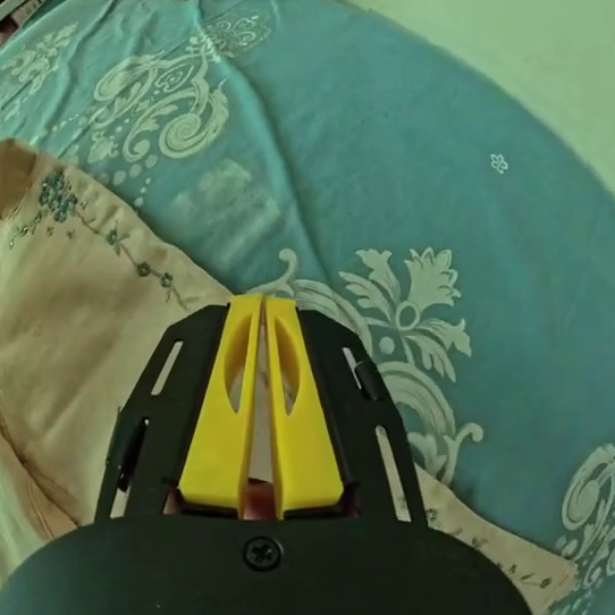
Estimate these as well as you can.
How far does the camera sit from the surface at 246,186 (cm)? Number only.
27.5
What's the camera's distance to the surface at 158,72 (cm)? Number only.
30.9
From the camera, how far is the surface at 166,261 (cm)? Number only.
25.8
The surface at 109,278 closer than 40 centimetres to the lens? True or false?
True
distance from the surface at 158,72 to the surface at 109,278 (cm)? Number only.
28.0
Estimate how far from the lens the surface at 500,477 is. (Unit: cm) Number only.
23.0
The surface at 369,260: more than 10 centimetres from the lens or not? True or false?
True
